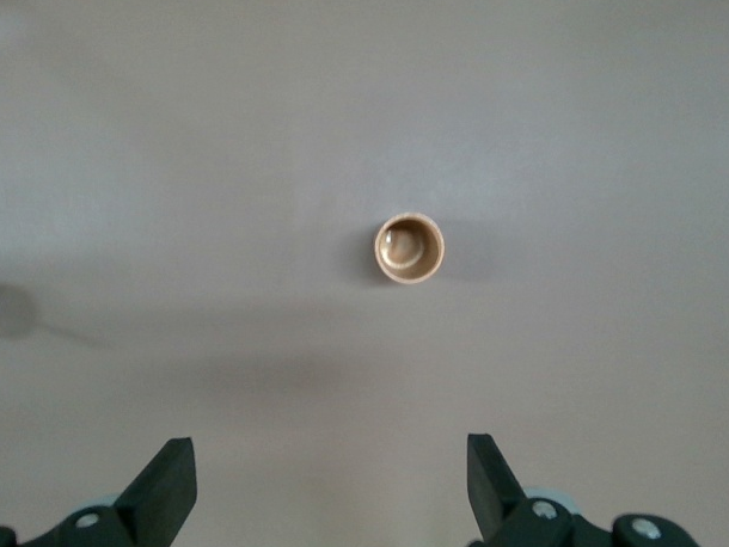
Prompt: Locate a wooden cup with one point.
Response: (409, 249)

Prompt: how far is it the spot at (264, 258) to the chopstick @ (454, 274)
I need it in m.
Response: I don't see any chopstick in this image.

